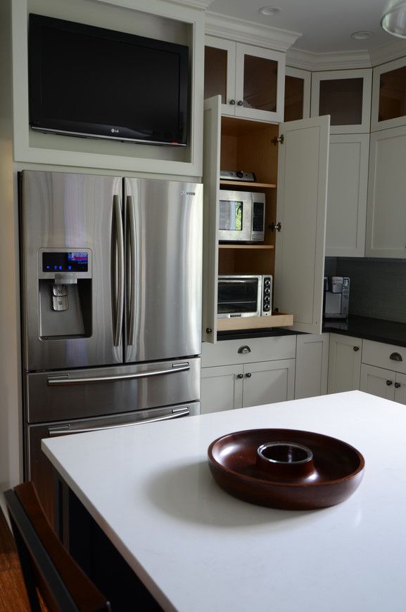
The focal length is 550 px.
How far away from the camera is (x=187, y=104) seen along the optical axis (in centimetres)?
280

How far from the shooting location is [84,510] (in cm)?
134

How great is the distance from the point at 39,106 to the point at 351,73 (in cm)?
221

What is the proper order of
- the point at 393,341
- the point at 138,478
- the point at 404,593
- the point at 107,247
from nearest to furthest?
the point at 404,593, the point at 138,478, the point at 107,247, the point at 393,341

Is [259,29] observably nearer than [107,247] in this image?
No

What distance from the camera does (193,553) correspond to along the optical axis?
92 centimetres

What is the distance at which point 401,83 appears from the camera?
11.1 feet

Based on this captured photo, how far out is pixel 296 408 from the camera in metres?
1.76

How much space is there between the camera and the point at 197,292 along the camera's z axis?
277cm

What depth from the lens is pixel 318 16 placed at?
10.1ft

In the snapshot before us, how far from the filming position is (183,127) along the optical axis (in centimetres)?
279

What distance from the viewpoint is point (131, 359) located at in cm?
261

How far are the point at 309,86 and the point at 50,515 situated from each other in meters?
3.05

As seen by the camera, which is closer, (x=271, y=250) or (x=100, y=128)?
(x=100, y=128)

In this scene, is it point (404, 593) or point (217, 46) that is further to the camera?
point (217, 46)

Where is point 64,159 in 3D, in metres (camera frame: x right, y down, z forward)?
(-0.62, -0.65, 2.47)

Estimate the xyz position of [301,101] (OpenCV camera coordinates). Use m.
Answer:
(0.66, -1.36, 3.69)

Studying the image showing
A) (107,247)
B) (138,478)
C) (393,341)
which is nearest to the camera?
(138,478)

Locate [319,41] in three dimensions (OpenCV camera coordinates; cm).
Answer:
(73, -165, 345)

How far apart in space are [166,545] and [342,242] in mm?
3076

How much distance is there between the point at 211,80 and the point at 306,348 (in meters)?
1.68

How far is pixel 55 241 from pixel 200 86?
113cm

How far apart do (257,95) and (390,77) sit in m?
0.88
